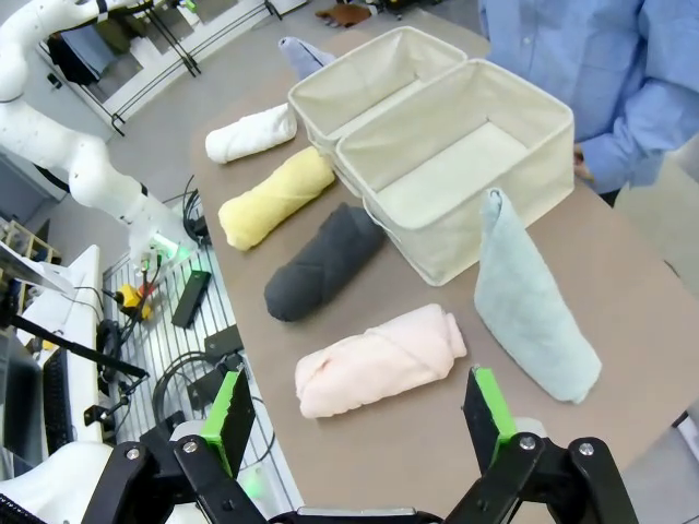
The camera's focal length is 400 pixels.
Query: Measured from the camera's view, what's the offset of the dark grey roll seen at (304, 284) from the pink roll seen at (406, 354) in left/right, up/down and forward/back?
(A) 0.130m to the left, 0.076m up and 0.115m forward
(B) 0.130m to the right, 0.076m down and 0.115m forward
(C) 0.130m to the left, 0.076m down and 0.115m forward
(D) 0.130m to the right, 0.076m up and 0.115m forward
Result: (A) 0.130m to the left, 0.076m up and 0.115m forward
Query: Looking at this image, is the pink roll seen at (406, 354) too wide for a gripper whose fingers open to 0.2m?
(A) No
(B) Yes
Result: (A) No
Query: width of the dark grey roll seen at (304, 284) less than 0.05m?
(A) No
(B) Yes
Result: (A) No
